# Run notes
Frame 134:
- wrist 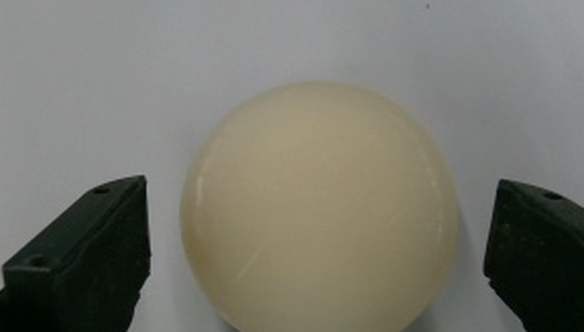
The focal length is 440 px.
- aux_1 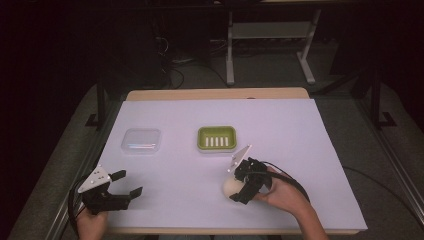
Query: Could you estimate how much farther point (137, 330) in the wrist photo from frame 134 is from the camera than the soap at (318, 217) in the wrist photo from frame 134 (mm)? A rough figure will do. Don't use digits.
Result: thirty-two millimetres
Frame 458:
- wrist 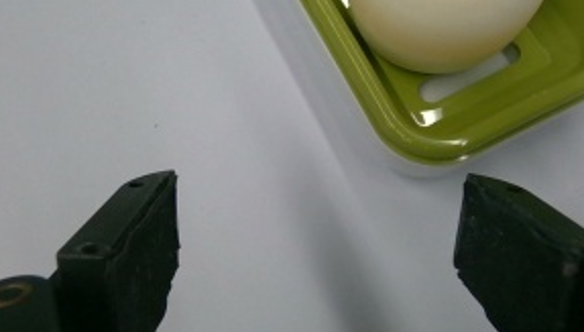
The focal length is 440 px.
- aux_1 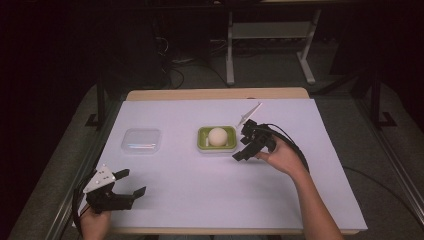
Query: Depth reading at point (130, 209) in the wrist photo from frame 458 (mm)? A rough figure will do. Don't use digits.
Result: seventy-nine millimetres
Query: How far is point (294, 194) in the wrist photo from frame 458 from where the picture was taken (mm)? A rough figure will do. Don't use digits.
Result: one hundred seventy-three millimetres
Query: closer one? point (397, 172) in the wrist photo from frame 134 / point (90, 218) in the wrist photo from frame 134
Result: point (90, 218) in the wrist photo from frame 134
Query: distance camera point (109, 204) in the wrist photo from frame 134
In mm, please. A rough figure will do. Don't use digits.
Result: eighty millimetres
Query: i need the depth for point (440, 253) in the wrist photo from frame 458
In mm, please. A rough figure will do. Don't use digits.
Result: one hundred sixty-three millimetres
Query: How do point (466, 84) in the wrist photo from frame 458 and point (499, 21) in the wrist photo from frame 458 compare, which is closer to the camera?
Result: point (499, 21) in the wrist photo from frame 458
